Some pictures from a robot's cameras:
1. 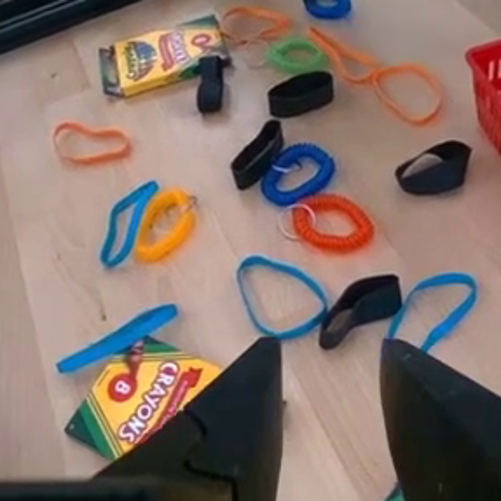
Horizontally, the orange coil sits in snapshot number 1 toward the right.
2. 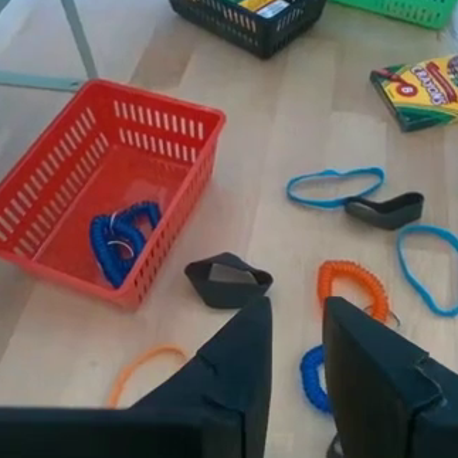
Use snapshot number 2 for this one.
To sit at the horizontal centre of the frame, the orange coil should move left.
